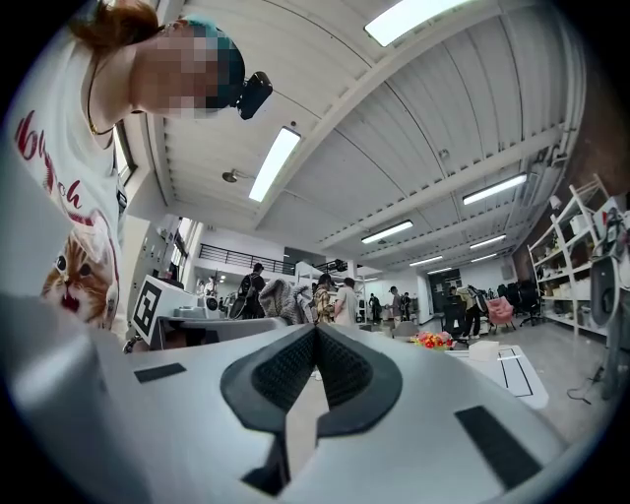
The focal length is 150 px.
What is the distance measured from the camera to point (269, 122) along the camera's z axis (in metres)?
1.345

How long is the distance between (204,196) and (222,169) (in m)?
0.993

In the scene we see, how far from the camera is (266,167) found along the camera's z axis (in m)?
1.548

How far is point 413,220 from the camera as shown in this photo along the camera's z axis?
3170mm

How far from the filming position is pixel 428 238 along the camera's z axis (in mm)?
3695

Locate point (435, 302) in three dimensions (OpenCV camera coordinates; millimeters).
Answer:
(5021, 2245, 5133)

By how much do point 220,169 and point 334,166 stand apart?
5.798 ft

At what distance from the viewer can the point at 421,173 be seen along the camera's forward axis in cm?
191.4

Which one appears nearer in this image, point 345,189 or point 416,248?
point 345,189

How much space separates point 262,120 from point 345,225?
9.074 feet

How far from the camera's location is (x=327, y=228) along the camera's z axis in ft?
12.312

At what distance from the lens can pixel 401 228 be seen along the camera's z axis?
109.16 inches

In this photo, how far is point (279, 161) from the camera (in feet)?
4.861

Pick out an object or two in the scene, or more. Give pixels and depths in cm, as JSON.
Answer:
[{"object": "flowers", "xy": [433, 342], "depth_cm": 51.2}]

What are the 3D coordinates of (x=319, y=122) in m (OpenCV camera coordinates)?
(0.023, -1.413, 1.347)

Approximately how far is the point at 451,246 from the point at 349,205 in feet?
15.702

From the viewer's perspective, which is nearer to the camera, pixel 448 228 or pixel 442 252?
pixel 448 228
